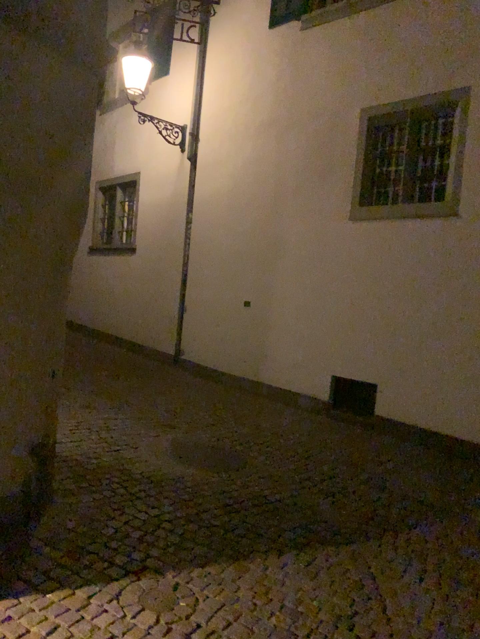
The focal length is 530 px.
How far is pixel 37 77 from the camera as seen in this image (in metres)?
2.96

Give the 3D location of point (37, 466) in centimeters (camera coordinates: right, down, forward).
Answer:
(-122, 94, 322)

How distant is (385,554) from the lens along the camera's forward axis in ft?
10.9

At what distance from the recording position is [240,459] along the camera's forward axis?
477 centimetres

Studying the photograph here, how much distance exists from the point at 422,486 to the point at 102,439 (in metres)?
2.76

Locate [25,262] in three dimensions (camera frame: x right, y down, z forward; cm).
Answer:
(-123, -29, 304)

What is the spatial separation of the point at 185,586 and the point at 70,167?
8.06ft

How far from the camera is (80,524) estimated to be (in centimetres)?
320

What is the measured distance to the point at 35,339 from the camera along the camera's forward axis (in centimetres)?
315

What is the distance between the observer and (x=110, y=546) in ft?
9.84

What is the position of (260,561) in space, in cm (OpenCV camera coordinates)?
(12, 143, 305)

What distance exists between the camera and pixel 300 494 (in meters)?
4.11

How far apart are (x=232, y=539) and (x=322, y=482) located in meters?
1.36

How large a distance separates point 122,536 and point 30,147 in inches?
90.7

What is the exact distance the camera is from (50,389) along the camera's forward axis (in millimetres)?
3248

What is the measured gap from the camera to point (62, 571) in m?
2.71

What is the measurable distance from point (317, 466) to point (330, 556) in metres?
1.57
